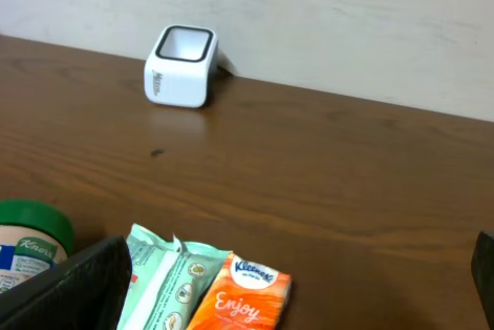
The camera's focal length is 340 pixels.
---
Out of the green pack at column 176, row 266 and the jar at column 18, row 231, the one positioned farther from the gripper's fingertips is the jar.
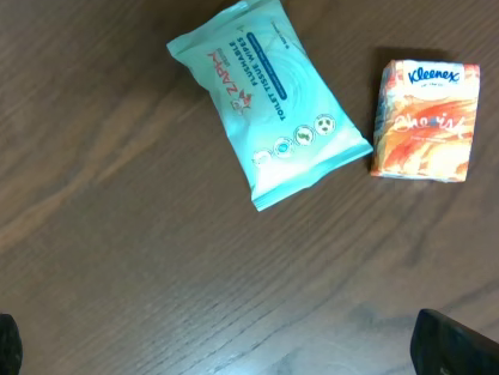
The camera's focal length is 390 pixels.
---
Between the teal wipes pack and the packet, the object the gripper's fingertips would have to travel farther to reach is the packet.
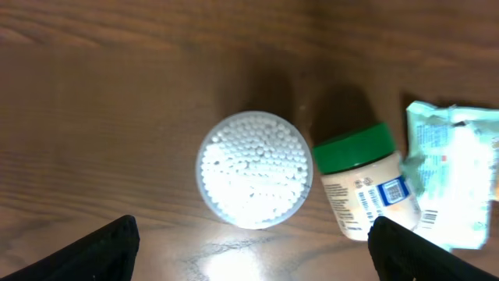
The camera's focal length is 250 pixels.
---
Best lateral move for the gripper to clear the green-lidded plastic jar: left.
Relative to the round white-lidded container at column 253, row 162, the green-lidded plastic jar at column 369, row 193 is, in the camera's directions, 0.085 metres right, 0.024 metres down and 0.009 metres forward.
